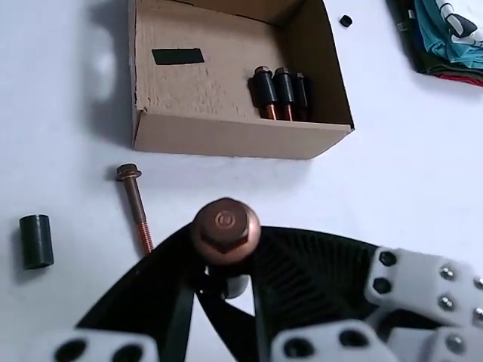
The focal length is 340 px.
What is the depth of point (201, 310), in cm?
26.9
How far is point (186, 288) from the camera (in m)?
0.10
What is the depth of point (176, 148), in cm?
30.0
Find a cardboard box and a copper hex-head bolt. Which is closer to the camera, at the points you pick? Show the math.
Cardboard box: pixel (237, 32), depth: about 40.0 cm
Copper hex-head bolt: pixel (225, 226), depth: about 11.3 cm
Depths: 11.3 < 40.0
Closer: copper hex-head bolt
